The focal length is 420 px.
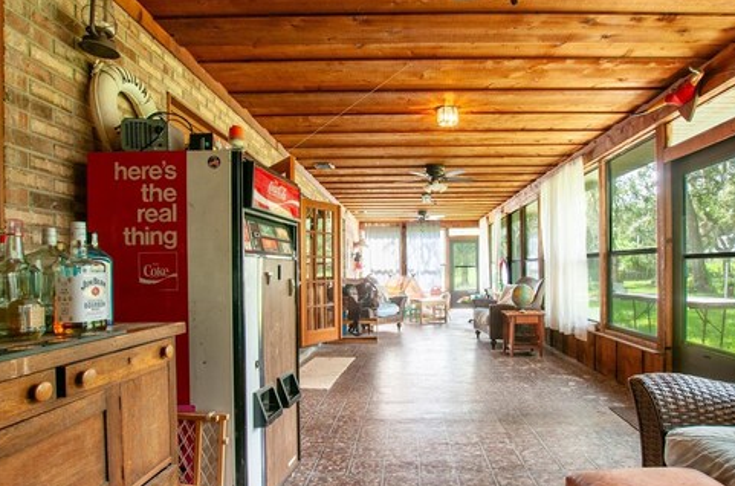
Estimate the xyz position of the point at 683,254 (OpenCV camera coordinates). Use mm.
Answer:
(2581, 93, 3123)

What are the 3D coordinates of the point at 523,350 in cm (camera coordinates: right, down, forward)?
(217, 149, 547)

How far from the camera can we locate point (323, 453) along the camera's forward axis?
8.32 feet

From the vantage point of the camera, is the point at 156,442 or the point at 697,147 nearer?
the point at 156,442

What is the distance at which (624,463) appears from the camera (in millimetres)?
2132

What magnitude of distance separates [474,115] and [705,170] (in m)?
1.84

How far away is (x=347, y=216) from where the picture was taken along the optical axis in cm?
928

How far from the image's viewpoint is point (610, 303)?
169 inches

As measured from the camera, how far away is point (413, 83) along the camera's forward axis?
3.08 metres

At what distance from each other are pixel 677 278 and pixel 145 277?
372cm

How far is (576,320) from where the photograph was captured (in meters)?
4.58

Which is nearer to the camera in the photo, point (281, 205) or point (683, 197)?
point (281, 205)

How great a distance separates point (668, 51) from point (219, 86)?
301 centimetres

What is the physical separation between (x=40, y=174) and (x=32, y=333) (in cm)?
87

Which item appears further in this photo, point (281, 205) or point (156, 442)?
point (281, 205)

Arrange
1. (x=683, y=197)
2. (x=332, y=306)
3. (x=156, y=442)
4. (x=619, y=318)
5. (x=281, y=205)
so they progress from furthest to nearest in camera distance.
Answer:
(x=332, y=306)
(x=619, y=318)
(x=683, y=197)
(x=281, y=205)
(x=156, y=442)

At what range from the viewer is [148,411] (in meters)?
1.30

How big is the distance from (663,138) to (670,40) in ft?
3.65

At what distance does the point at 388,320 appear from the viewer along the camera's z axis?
7784 millimetres

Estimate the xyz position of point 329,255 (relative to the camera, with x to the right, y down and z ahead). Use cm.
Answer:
(-42, 17, 510)

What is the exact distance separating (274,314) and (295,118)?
2251 millimetres

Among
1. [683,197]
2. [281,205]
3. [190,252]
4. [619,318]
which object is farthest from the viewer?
[619,318]

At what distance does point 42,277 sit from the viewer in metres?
1.37
